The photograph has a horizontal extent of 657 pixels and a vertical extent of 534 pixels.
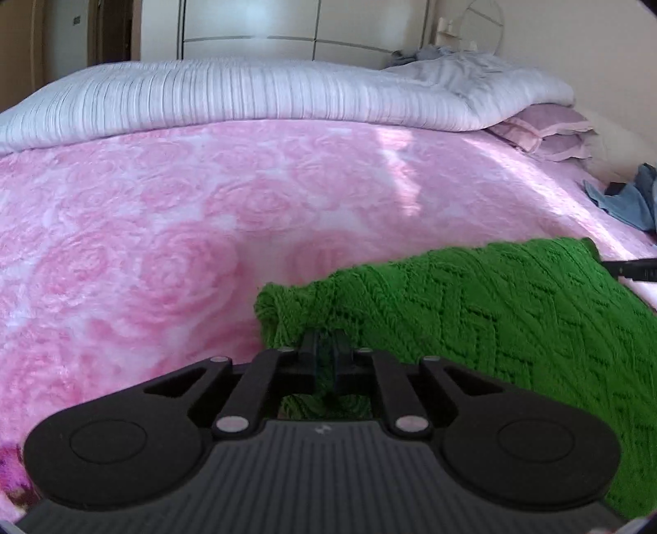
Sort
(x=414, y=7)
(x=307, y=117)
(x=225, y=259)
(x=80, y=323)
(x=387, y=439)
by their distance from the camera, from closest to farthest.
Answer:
(x=387, y=439) < (x=80, y=323) < (x=225, y=259) < (x=307, y=117) < (x=414, y=7)

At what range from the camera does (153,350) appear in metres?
0.155

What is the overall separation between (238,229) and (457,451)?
0.256 m

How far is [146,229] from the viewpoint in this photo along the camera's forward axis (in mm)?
256

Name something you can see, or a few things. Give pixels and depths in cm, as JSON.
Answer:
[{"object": "pink rose-patterned blanket", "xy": [164, 229], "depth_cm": 25.9}, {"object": "pale striped duvet", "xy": [246, 95], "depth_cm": 52.9}]

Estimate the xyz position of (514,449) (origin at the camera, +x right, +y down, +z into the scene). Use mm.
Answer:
(39, 38, 44)

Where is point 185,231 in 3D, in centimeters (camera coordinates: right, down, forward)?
(-12.5, -2.9, 26.0)

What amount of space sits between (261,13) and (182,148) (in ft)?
5.398

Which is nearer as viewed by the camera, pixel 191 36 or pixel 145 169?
pixel 145 169

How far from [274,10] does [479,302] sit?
203.0 centimetres

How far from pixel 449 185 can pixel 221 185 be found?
32.9 cm

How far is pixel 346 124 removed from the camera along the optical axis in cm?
60.1

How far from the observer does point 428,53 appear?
4.595 feet

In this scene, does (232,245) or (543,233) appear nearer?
(232,245)

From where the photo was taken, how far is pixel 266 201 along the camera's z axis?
0.320 metres

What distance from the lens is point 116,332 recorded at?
159 millimetres

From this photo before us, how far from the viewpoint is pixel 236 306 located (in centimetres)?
19.4

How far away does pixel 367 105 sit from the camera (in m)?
0.605
